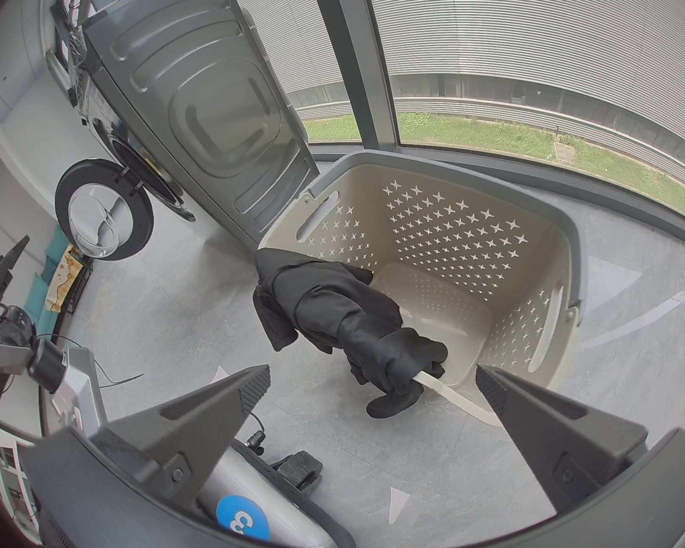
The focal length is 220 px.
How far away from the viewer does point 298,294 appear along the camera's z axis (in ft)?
0.86

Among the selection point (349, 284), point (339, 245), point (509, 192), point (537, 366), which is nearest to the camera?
point (537, 366)

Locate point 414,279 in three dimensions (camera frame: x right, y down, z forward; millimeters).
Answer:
(192, 16, 575)

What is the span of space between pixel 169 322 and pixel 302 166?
90.1cm

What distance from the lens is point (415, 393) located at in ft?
0.94

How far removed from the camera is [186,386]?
2.245 feet

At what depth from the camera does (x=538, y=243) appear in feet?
0.77

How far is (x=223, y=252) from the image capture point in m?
0.94

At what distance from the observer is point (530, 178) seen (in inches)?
21.90

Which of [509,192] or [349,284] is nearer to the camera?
[509,192]

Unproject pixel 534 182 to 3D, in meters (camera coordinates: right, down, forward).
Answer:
(0.664, -0.313, 0.556)

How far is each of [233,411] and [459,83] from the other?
33.68 inches

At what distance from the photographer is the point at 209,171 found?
0.45 metres

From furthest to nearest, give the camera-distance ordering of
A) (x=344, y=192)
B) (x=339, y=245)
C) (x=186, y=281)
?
1. (x=186, y=281)
2. (x=339, y=245)
3. (x=344, y=192)

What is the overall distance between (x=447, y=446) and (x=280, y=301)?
47.2 cm

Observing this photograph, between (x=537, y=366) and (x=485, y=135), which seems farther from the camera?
(x=485, y=135)

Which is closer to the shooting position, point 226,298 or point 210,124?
point 210,124

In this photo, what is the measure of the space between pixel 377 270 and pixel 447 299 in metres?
0.20

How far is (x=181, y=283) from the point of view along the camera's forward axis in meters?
0.96

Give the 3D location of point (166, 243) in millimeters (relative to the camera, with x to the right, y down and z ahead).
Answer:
(-1150, -178, 1225)

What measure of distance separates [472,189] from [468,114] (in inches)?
21.81

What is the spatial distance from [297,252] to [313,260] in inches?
1.80

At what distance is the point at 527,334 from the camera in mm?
233
